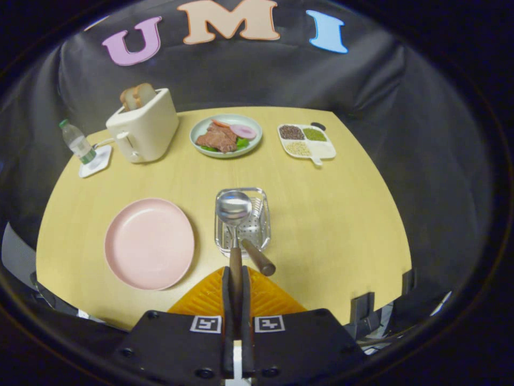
Tell me which of the round wooden table seen at (346, 225) and the orange mat seen at (266, 298) sits nearer to the lens.
Answer:
Closer: the orange mat
which of the spot at (341, 150) and the spot at (163, 132) does the camera see from farther away
Answer:
Probably the spot at (341, 150).
What's nearer the camera in this picture, the spot at (326, 255) or the white coaster seen at (95, 162)?
Answer:
The spot at (326, 255) is closest.
How much more distant from the viewpoint is the spot at (364, 95) than the spot at (385, 224)? Roughly is fine.
Answer:
18 cm farther.
